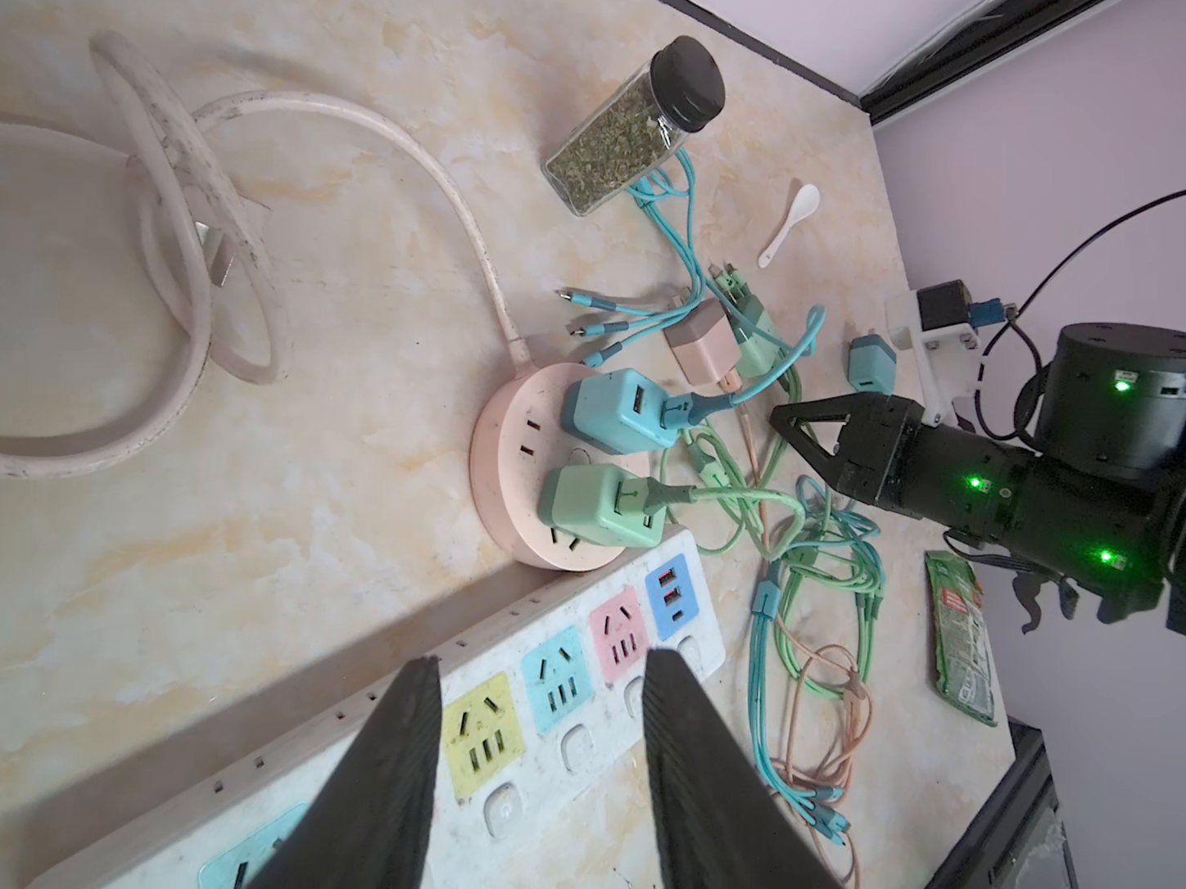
1. Hey, how wide's the herb jar? Tell me briefly.
Around 4.3 centimetres across.
2. Which is closest to the camera between the white power strip at 543,672 and the white spoon? Tell me briefly.
The closer one is the white power strip.
3. Where along the depth axis is the green packet, counting from the camera? Tell me briefly.
About 52.0 centimetres.
4. I want to know how far the herb jar is from the camera. Tell me briefly.
27.6 centimetres, roughly.
5. Any idea how far the white power strip at 543,672 is from the white spoon at 805,201? Tell me briefly.
Close to 46.9 centimetres.
